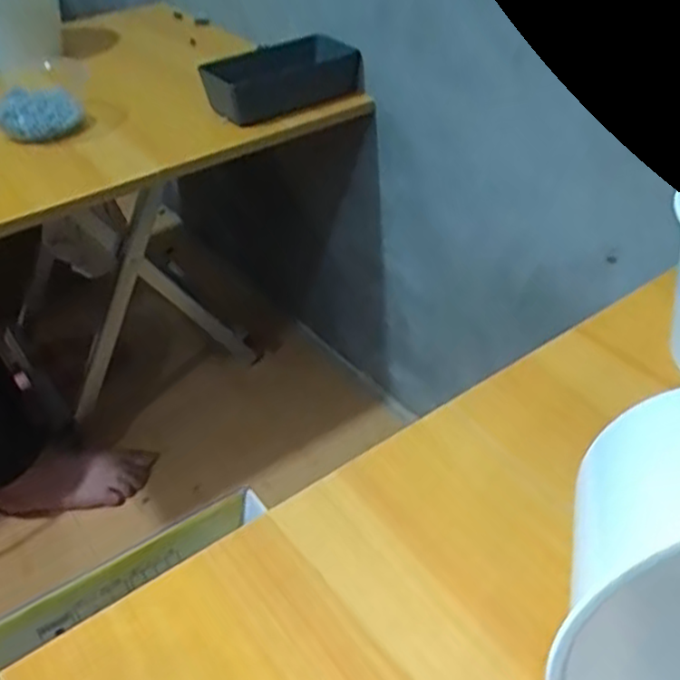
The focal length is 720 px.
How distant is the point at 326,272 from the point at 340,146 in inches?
9.32

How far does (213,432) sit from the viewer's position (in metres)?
1.284

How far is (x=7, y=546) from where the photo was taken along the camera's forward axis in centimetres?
100.6

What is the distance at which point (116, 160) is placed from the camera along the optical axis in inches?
39.21

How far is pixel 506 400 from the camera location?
0.482 m

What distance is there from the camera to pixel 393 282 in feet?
3.373

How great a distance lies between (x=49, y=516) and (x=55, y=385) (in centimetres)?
29.0

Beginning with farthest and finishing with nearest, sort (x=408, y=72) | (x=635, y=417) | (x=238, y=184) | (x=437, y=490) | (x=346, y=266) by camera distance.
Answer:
1. (x=238, y=184)
2. (x=346, y=266)
3. (x=408, y=72)
4. (x=437, y=490)
5. (x=635, y=417)

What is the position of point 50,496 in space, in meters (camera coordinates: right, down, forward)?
(-0.420, 0.227, 1.038)

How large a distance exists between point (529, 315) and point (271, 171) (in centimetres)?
61.4

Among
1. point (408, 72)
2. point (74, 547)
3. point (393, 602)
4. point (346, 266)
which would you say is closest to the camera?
point (393, 602)

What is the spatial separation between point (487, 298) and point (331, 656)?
0.603m

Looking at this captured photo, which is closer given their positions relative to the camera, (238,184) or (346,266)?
(346,266)

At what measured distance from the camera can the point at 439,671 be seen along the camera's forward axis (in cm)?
35.3

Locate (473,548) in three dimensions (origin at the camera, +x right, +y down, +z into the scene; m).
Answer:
(0.076, 0.119, 0.409)

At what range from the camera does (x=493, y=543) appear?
1.352 ft

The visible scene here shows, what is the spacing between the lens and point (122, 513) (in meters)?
1.043

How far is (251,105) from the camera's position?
2.659 ft

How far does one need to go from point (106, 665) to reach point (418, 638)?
157mm

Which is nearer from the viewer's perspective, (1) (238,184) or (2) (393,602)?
(2) (393,602)

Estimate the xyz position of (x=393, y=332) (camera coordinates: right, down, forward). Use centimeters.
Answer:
(8.2, -1.2, 110.6)

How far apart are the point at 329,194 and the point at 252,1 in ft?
1.424
